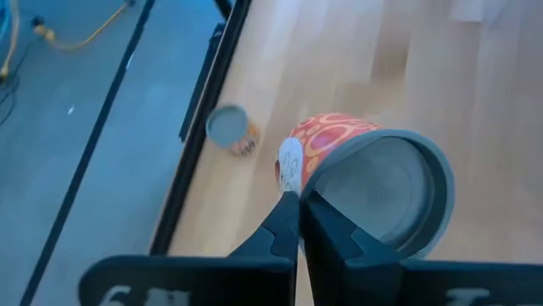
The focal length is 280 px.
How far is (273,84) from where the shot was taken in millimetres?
463

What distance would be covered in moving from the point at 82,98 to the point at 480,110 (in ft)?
6.718

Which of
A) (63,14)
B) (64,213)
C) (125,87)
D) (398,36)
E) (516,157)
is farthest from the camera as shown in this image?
(63,14)

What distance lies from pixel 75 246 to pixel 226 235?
1424 mm

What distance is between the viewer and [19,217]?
1.554 meters

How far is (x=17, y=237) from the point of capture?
1512 millimetres

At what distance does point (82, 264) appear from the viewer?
136.0cm

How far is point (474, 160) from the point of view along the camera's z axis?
0.355 m

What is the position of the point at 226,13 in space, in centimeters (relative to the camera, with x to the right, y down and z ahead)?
(-10.0, -29.6, 56.8)

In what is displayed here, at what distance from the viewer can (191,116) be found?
0.943 m

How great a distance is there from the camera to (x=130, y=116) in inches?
62.62

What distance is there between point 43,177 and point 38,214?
221 millimetres

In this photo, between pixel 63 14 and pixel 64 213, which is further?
pixel 63 14

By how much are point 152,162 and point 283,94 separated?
1204mm

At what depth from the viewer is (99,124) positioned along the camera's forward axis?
1.626 m

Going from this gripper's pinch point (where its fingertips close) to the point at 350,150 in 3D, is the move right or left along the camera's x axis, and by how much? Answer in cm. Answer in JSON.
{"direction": "right", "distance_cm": 1.9}

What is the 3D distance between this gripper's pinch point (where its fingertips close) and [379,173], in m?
0.041

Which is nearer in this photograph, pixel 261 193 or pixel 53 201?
pixel 261 193

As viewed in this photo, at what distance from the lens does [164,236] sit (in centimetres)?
41.8

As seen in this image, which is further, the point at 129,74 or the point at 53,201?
the point at 129,74

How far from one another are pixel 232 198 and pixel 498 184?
35.5cm

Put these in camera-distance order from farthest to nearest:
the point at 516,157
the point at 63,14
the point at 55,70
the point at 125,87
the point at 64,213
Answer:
the point at 63,14 → the point at 55,70 → the point at 125,87 → the point at 64,213 → the point at 516,157

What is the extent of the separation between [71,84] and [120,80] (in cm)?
38.8

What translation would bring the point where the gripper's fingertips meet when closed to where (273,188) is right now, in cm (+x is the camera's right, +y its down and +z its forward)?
(-1.1, 2.9, 30.1)

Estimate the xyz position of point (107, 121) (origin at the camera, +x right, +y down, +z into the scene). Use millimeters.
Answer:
(-991, -201, 1617)

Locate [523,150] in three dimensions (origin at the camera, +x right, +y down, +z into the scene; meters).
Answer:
(0.316, -0.007, 0.344)

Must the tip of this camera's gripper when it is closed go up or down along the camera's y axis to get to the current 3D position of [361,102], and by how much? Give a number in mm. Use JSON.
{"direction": "up", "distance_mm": 100}
